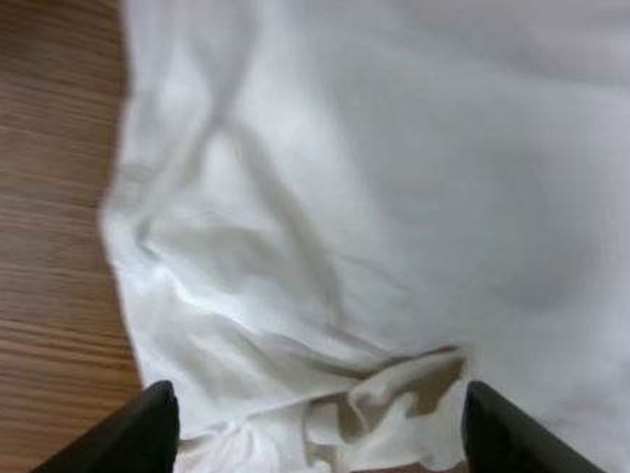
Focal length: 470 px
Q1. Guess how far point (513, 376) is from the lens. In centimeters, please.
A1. Approximately 25.5 cm.

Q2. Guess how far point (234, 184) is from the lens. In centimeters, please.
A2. Approximately 16.6 cm.

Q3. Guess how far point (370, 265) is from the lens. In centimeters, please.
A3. Approximately 19.6 cm.

